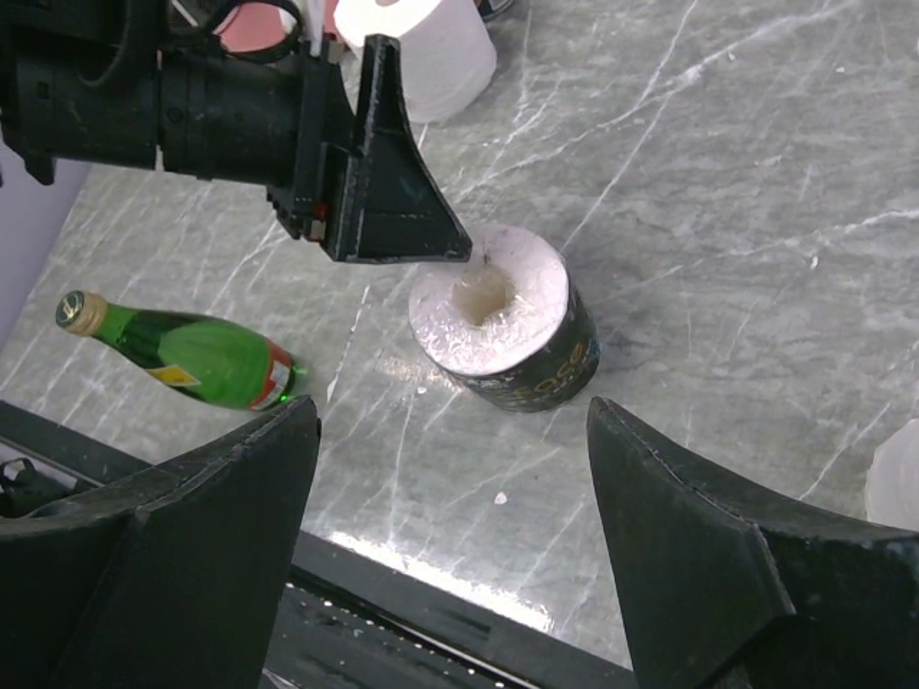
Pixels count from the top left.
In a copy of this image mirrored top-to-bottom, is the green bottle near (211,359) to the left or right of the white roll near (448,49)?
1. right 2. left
2. left
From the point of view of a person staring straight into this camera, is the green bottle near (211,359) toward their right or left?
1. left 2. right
2. right
